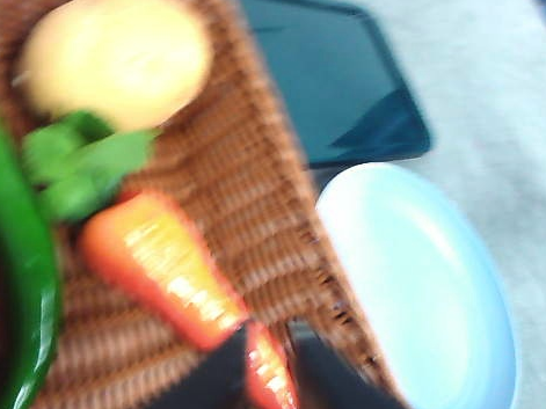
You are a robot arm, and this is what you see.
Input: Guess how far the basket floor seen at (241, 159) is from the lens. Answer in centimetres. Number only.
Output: 28.8
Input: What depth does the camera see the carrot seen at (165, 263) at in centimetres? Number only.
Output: 22.7
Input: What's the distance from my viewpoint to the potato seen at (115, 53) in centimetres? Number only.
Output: 22.9
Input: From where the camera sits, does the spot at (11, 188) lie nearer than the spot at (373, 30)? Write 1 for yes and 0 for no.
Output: 1
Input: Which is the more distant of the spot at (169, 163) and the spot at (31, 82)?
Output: spot at (169, 163)
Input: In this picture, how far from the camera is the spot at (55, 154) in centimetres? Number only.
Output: 21.3
